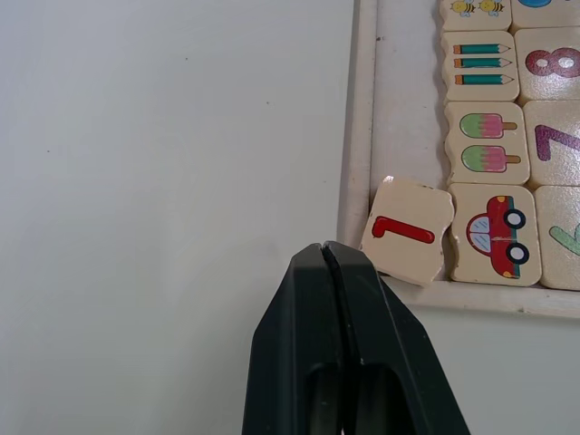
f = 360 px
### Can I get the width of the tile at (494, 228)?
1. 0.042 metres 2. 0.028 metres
2

